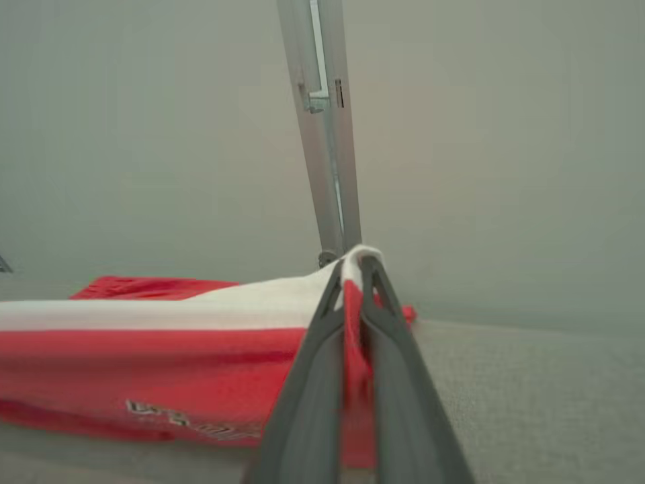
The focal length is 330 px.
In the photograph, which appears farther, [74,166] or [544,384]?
[74,166]

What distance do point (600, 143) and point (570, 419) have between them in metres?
0.31

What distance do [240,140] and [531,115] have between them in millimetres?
361

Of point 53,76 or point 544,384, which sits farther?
point 53,76

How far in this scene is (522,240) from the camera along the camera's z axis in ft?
1.35

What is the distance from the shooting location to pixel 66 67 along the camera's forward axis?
49.2cm

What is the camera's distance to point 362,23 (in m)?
0.35

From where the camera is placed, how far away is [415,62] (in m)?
0.35

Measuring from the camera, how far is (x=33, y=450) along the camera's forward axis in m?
0.18

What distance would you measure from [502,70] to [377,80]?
0.434 ft

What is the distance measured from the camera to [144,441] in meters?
0.17

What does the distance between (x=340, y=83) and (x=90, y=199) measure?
518mm

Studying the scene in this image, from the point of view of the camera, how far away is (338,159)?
0.44 meters

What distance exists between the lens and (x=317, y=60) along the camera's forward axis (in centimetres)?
38.5

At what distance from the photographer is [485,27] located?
1.031 ft

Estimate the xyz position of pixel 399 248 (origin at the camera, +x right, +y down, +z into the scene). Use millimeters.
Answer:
(114, 9, 483)

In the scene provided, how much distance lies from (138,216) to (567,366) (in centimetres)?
64.7

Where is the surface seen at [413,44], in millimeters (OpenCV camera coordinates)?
(97, -210, 344)

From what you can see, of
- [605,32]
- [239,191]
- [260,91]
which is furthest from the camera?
[239,191]

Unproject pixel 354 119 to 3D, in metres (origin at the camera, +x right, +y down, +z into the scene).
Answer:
(0.040, -0.151, 0.408)

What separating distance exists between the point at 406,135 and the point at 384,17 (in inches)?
4.97

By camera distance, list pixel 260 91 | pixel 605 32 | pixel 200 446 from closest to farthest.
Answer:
1. pixel 200 446
2. pixel 605 32
3. pixel 260 91

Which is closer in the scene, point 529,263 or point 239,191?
point 529,263
